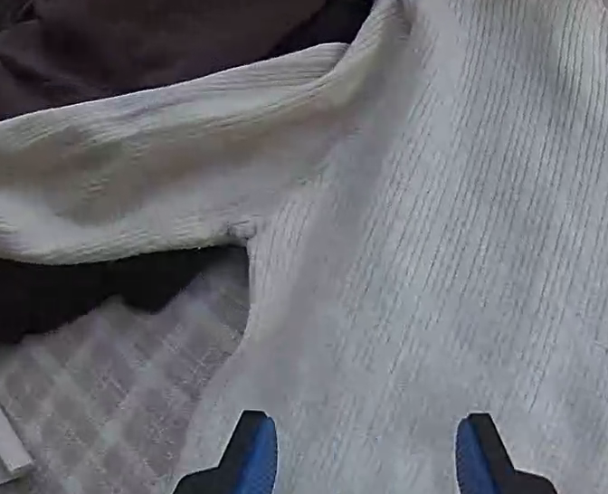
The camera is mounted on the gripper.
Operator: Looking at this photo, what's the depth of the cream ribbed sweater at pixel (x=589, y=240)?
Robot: Around 8.6 inches.
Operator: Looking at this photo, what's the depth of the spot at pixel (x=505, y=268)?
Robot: Around 8.9 inches.
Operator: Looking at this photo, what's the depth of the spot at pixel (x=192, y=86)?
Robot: Around 10.9 inches.
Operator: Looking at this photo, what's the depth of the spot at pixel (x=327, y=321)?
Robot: Around 9.5 inches.
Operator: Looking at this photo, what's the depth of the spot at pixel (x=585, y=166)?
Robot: Around 9.2 inches.
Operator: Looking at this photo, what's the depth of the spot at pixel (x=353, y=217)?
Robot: Around 10.2 inches.
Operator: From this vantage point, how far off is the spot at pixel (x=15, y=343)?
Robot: Approximately 13.0 inches.
